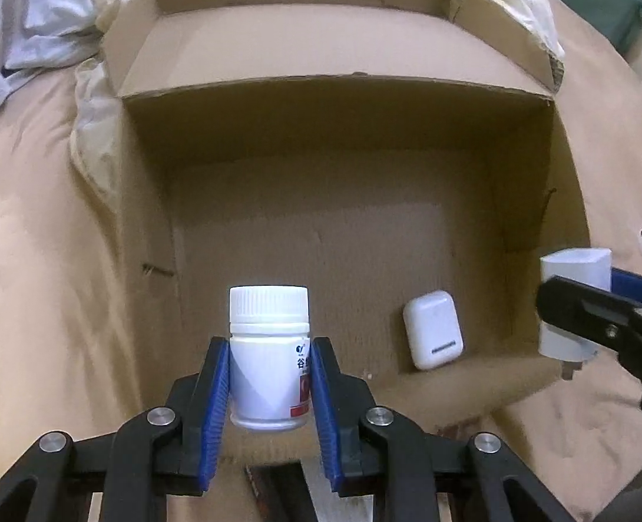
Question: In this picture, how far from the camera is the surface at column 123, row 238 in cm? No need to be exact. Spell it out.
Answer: fourteen centimetres

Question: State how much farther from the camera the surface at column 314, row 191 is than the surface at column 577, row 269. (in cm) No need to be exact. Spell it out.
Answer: fifteen centimetres

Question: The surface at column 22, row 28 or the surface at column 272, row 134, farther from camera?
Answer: the surface at column 22, row 28

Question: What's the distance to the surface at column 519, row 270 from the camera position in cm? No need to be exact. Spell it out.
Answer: twenty-eight centimetres

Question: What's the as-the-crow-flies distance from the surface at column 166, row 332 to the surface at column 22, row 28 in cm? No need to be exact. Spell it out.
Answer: forty-seven centimetres

